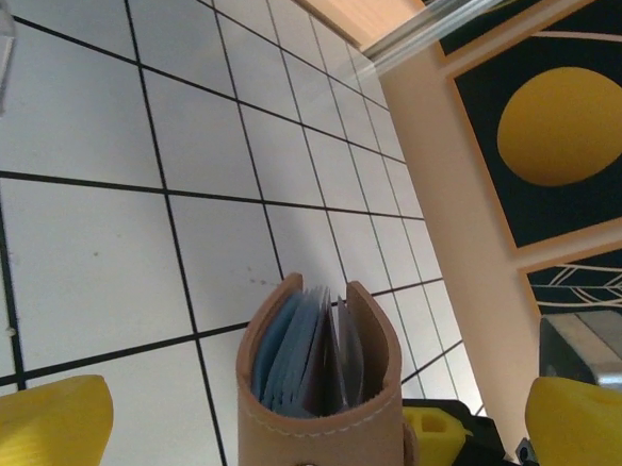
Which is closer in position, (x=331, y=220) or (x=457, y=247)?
(x=331, y=220)

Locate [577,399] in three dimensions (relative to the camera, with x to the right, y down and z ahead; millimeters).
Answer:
(50, 31, 78)

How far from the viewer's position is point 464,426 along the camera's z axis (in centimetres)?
17.2

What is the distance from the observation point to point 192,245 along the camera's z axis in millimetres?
291

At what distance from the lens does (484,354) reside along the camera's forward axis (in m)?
0.68

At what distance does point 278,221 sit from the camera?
14.85 inches

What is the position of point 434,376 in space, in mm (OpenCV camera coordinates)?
(155, 181, 525)

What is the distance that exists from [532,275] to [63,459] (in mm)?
694

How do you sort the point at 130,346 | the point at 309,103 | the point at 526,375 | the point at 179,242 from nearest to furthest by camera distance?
the point at 130,346
the point at 179,242
the point at 309,103
the point at 526,375

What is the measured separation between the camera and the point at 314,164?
46.3cm

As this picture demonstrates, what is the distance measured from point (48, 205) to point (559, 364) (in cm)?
24.5

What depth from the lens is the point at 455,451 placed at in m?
0.17

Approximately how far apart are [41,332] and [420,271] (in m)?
0.50

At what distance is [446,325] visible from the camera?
0.62m

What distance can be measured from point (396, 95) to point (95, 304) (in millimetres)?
687

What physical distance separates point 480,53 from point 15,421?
791 millimetres

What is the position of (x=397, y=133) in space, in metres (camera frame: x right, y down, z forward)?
(0.160, -0.183, 0.777)

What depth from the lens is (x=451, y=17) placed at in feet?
2.33

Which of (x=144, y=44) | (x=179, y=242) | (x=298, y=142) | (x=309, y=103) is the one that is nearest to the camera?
(x=179, y=242)

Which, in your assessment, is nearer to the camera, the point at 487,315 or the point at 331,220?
the point at 331,220

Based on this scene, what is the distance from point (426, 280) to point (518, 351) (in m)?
0.20

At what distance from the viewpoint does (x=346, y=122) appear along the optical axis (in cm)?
57.0

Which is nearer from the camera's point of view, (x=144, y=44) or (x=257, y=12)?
(x=144, y=44)
